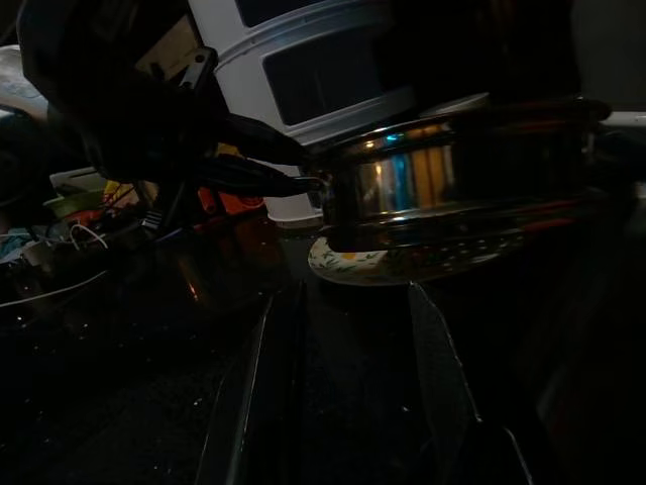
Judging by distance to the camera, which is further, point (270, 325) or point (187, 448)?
point (187, 448)

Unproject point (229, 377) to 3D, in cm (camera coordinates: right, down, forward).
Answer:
(-1.7, 2.6, 7.4)

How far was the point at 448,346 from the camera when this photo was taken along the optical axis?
0.255 feet

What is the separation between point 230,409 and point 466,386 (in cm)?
4.0

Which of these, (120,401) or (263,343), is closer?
(263,343)

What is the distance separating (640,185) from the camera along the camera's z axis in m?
0.350

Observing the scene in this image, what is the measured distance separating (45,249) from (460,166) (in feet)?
2.433

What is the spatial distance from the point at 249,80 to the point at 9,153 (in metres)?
0.261

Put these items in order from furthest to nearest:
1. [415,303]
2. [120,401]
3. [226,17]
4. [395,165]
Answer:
[226,17]
[120,401]
[395,165]
[415,303]

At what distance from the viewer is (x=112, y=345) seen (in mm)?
340

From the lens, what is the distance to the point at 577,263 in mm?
270

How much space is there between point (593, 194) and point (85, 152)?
27.7 cm

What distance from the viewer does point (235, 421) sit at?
0.064 meters

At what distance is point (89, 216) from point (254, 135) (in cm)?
89.2

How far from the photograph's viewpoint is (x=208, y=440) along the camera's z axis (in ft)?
0.211

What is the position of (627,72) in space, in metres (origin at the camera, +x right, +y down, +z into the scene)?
(0.239, -0.128, 0.319)

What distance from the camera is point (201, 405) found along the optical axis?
220mm

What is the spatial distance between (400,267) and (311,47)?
0.911 feet

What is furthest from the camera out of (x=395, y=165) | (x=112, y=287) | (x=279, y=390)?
(x=112, y=287)

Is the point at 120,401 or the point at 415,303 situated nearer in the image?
the point at 415,303

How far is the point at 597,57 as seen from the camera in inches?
13.31

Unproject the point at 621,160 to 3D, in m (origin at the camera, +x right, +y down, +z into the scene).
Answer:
(0.260, -0.065, 0.353)

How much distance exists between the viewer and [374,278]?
11.03 inches
